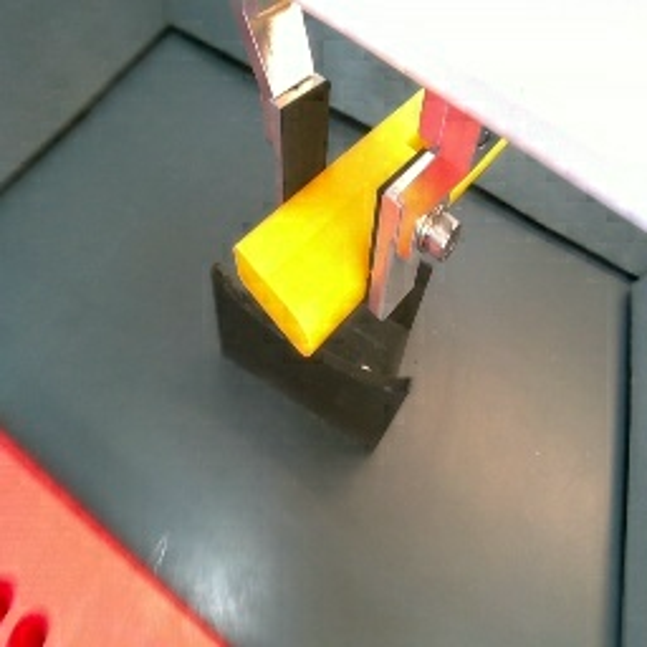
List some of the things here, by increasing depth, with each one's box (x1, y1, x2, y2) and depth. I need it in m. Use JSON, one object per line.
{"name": "red plastic object", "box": [0, 430, 225, 647], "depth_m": 0.175}
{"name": "black plastic part", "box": [212, 265, 430, 447], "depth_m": 0.224}

